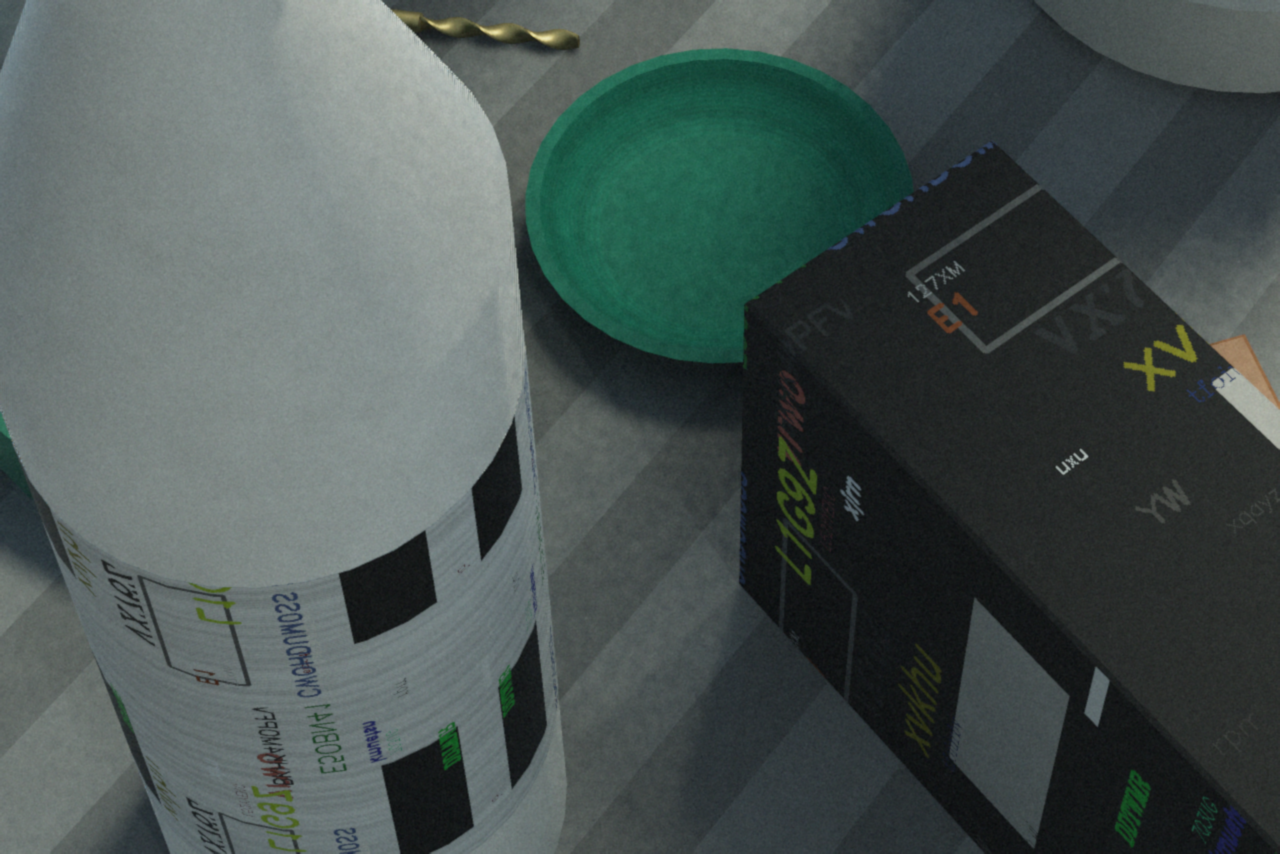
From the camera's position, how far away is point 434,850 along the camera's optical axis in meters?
0.50

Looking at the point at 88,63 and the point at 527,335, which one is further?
the point at 527,335

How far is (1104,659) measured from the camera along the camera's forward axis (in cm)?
45.6

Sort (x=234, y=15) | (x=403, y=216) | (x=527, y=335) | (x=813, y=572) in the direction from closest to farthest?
1. (x=234, y=15)
2. (x=403, y=216)
3. (x=813, y=572)
4. (x=527, y=335)

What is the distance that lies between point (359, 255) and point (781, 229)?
0.846 ft

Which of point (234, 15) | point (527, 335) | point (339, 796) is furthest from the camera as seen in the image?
point (527, 335)

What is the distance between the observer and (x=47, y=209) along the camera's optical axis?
1.196 ft

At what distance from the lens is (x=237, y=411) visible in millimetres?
374

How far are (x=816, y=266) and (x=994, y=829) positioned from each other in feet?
0.37

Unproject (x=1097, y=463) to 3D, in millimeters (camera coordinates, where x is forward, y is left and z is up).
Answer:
(475, -74, -6)

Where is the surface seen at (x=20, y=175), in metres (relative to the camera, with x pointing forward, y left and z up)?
(0.366, 0.077, 0.031)

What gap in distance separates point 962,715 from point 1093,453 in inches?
2.50

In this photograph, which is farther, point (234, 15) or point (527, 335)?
point (527, 335)

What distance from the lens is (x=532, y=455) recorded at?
44.7 centimetres

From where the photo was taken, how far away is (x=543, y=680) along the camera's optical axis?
495 mm

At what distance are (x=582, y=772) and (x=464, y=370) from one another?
18.0 centimetres

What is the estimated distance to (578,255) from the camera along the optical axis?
0.61m

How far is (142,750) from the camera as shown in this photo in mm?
482

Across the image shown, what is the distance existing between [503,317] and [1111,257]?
5.42 inches

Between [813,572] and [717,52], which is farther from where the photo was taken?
[717,52]

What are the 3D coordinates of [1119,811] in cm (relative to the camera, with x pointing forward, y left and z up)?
(48.1, -7.9, -6.3)

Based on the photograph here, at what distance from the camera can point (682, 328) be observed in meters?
0.60

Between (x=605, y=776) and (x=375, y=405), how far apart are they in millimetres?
191
